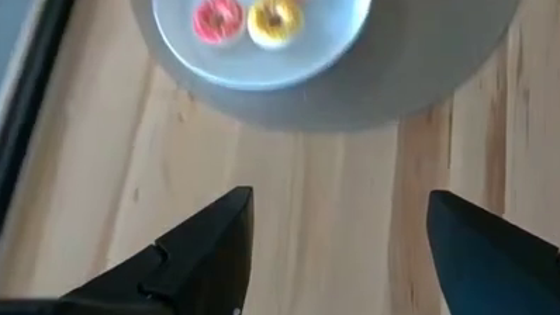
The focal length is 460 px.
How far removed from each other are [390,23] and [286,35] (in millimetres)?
99

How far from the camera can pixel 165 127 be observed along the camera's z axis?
418 millimetres

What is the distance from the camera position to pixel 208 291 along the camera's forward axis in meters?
0.07

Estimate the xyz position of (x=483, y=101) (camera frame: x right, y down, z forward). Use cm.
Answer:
(17.8, -4.9, 38.5)

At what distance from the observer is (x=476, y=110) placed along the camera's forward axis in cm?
38.4

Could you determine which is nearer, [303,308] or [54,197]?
[303,308]

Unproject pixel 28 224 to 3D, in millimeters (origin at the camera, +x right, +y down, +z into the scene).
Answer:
(-218, 58, 412)

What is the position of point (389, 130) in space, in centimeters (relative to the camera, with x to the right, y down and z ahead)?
(9.5, -2.4, 39.1)

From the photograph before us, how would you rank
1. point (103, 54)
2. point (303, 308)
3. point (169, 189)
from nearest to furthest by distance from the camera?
point (303, 308)
point (169, 189)
point (103, 54)

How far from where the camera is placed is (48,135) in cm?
43.1

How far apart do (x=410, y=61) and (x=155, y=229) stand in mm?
267

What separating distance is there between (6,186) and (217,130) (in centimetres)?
19.3

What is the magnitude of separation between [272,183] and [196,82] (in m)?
0.12

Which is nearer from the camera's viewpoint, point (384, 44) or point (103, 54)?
point (384, 44)

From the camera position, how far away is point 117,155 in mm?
417

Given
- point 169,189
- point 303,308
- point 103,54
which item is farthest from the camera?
point 103,54

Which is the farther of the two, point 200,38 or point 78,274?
point 200,38

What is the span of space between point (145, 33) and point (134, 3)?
0.122 feet

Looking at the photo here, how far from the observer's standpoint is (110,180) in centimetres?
41.2

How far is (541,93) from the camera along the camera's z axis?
381 mm

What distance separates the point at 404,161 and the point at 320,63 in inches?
4.40

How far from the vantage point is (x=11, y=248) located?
1.341 ft

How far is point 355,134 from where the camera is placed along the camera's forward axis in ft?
1.29
